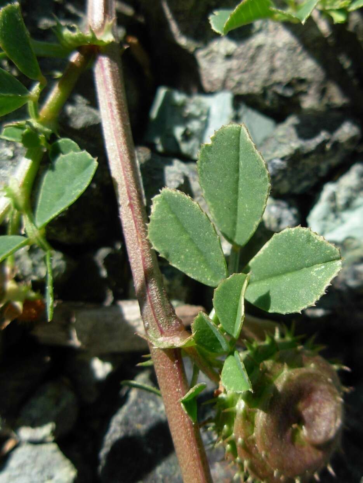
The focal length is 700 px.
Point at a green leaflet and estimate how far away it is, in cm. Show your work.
Location: (234, 182)
Endpoints: (226, 125), (242, 245)
Size in pixels = sqrt((242 - 226)^2 + (245 - 125)^2) = 121 px
Real size ≈ 1.5 cm
Distance from the camera = focal length * real size / size in pixels = 700 * 1.5 / 121 = 8.7 cm
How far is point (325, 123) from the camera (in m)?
0.113
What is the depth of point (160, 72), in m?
0.123
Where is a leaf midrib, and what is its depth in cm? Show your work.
Location: (289, 272)
Endpoints: (249, 281), (341, 259)
Size in pixels = sqrt((341 - 249)^2 + (281 - 259)^2) = 95 px
Real size ≈ 1.2 cm
Distance from the camera = focal length * real size / size in pixels = 700 * 1.2 / 95 = 8.8 cm
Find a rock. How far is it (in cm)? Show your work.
Location: (101, 327)
Endpoints: (32, 333), (202, 308)
Size in pixels = sqrt((202 - 32)^2 + (333 - 308)^2) = 172 px
Real size ≈ 2.6 cm
Distance from the camera = focal length * real size / size in pixels = 700 * 2.6 / 172 = 10.6 cm
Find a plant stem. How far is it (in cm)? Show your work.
Location: (65, 86)
Endpoints: (44, 124), (89, 46)
Size in pixels = sqrt((89 - 44)^2 + (124 - 46)^2) = 90 px
Real size ≈ 1.3 cm
Distance from the camera = focal length * real size / size in pixels = 700 * 1.3 / 90 = 10.1 cm
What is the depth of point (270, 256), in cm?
8.6
